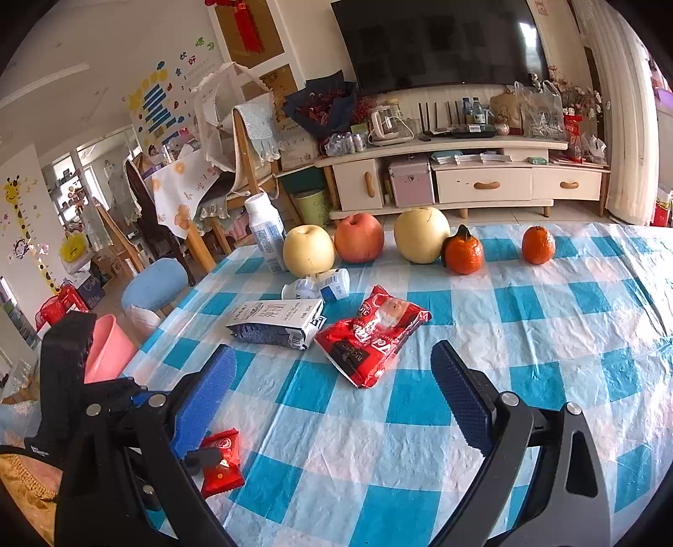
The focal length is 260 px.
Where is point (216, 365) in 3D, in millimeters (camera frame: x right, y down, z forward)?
(-47, 37, 92)

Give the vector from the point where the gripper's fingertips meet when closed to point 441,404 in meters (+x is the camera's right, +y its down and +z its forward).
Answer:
(0.091, 0.074, 0.055)

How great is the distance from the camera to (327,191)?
5.065ft

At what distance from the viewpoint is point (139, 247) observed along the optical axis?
148.9 cm

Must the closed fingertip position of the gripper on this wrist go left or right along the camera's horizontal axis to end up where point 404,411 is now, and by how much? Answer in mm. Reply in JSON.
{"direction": "right", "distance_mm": 60}

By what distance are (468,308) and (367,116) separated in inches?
55.25

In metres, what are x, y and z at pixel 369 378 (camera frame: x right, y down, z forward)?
(0.034, 0.096, 0.224)

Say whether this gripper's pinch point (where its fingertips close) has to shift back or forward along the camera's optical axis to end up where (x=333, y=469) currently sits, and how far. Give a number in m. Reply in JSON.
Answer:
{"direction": "forward", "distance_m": 0.034}

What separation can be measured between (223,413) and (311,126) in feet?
4.737

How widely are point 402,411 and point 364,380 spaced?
0.154ft

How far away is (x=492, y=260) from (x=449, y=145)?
1063 millimetres

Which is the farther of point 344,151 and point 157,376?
point 344,151

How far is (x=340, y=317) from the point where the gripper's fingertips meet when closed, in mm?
183

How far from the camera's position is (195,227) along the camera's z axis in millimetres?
1357

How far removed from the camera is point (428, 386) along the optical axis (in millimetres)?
204

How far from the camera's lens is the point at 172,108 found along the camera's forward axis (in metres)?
1.639

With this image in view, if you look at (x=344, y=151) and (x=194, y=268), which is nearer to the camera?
(x=344, y=151)

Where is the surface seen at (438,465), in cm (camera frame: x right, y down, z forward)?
(8.0, 14.3, 14.3)

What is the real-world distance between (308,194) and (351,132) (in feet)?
1.551

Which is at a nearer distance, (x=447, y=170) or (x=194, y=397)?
(x=194, y=397)

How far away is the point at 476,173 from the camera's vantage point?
1090mm

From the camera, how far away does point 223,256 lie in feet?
5.711

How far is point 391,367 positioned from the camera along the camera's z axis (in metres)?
0.233

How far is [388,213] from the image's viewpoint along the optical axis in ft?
4.534

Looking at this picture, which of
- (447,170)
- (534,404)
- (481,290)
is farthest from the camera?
(447,170)

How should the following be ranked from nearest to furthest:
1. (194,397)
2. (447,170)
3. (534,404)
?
1. (194,397)
2. (534,404)
3. (447,170)

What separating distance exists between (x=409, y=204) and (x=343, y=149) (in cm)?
45.8
